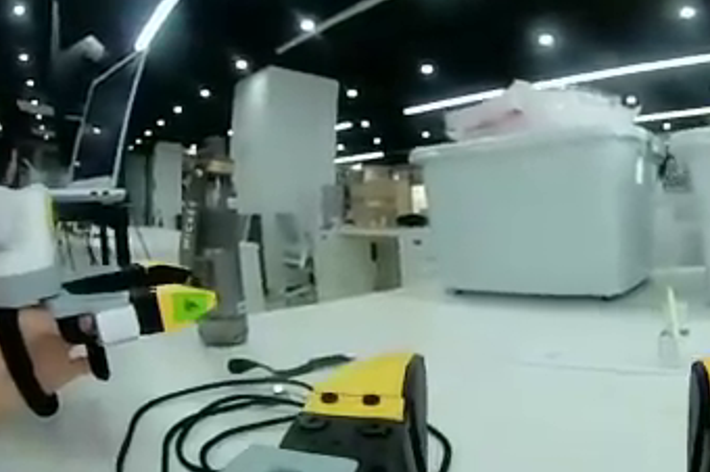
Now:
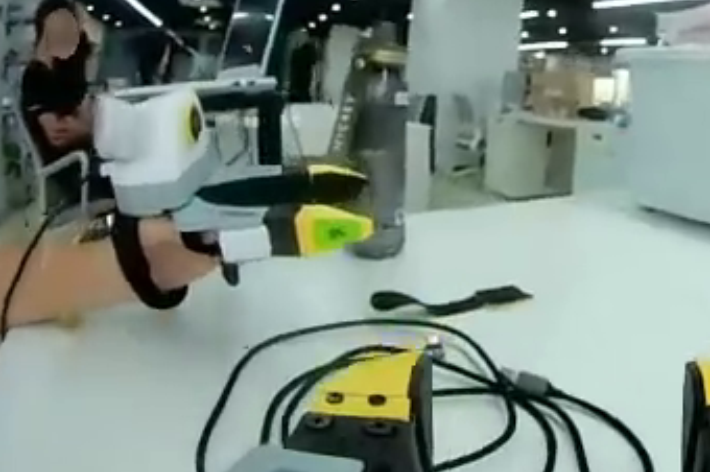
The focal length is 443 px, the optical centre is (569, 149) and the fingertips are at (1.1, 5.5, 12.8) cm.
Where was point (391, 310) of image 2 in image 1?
[245, 373]
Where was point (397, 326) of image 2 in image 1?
[254, 385]
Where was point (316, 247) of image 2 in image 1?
[175, 321]
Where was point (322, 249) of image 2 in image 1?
[180, 323]
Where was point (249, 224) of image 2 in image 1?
[118, 304]
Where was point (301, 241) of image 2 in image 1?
[163, 315]
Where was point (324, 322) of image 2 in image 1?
[192, 387]
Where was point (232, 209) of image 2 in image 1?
[100, 296]
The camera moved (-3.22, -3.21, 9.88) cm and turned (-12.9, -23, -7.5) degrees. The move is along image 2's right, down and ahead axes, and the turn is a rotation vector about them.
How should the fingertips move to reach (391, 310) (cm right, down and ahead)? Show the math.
Same point in image 1: (245, 373)
Lens distortion: too large to triangulate
Estimated depth: about 30.1 cm
Right of the camera: about -13.5 cm
Down from the camera: about 12.2 cm
Offset = (right, down, depth) - fingertips = (-13.5, 12.2, 30.1) - (1.1, 5.5, 12.8) = (-14.6, 6.7, 17.3) cm
Would closing now pinch that exact spot? no
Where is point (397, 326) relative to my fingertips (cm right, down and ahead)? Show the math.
Same point in image 1: (254, 385)
Lens distortion: too large to triangulate
Estimated depth: about 29.9 cm
Right of the camera: about -13.0 cm
Down from the camera: about 13.5 cm
Offset = (right, down, depth) - fingertips = (-13.0, 13.5, 29.9) - (1.1, 5.5, 12.8) = (-14.1, 8.0, 17.1) cm
Would closing now pinch that exact spot? no
